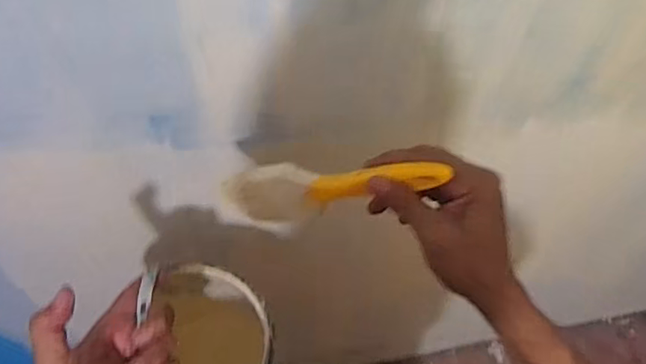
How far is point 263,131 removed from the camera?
612mm

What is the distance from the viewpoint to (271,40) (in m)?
0.51

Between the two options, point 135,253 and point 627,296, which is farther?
point 627,296

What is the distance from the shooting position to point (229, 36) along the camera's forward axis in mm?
493

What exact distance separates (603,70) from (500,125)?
0.13 m

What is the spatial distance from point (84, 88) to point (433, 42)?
0.34 metres

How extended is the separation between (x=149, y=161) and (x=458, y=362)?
1117 millimetres

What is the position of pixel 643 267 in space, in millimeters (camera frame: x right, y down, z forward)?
(794, 208, 1389)

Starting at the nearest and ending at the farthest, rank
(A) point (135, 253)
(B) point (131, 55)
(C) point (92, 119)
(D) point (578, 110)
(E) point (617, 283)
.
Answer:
1. (B) point (131, 55)
2. (C) point (92, 119)
3. (D) point (578, 110)
4. (A) point (135, 253)
5. (E) point (617, 283)

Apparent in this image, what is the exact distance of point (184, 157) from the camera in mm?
628

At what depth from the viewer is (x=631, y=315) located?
1.54 meters

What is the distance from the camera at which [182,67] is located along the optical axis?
0.51 metres

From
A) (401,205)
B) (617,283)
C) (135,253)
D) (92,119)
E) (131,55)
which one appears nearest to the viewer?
(401,205)

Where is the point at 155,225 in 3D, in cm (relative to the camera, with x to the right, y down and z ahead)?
(-21.2, 5.4, 72.5)

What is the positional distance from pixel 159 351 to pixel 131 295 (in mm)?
60

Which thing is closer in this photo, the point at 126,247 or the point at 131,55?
the point at 131,55

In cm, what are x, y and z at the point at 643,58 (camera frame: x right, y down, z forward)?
(36.5, -14.1, 62.2)

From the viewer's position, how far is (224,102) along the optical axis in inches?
22.15

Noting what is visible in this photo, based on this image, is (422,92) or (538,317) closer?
(538,317)

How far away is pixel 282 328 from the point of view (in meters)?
1.18

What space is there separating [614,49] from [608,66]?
2.8 centimetres

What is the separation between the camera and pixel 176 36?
479mm

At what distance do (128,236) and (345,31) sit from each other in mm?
406
